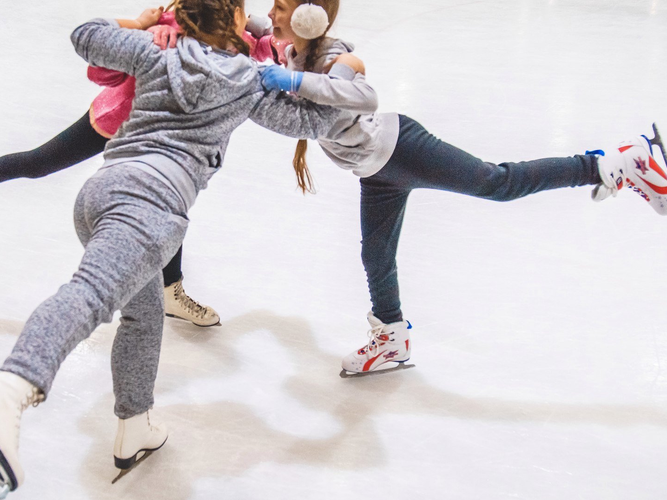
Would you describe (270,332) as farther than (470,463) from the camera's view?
Yes

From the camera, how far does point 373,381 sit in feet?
6.02

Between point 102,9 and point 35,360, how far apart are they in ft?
14.9

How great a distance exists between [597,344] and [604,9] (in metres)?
4.19

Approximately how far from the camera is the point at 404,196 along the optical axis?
5.42 ft

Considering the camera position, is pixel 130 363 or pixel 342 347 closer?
pixel 130 363

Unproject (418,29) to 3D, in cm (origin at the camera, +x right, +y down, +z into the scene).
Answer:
(55, -146, 472)

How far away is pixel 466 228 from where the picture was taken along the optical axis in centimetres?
256

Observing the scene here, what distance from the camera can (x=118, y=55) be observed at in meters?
1.25

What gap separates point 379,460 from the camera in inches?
63.2

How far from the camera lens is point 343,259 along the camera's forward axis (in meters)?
2.35

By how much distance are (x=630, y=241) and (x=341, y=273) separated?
1.00 meters

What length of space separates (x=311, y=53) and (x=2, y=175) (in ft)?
3.37

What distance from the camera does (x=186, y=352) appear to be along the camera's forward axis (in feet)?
6.16

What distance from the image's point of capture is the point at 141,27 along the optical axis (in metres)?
1.39

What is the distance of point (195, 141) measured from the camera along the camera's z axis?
4.17 feet

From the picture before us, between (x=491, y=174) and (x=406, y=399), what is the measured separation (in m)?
0.57

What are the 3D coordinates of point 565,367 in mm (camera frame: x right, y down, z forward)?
(586, 296, 1937)

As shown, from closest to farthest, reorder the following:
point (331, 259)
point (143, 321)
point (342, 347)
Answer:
point (143, 321) < point (342, 347) < point (331, 259)

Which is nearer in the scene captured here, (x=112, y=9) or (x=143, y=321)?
(x=143, y=321)

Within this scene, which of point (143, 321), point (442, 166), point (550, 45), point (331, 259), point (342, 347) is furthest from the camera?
point (550, 45)

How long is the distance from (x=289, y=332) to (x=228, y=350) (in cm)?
18

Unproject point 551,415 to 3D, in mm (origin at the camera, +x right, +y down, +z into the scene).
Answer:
(504, 383, 1781)
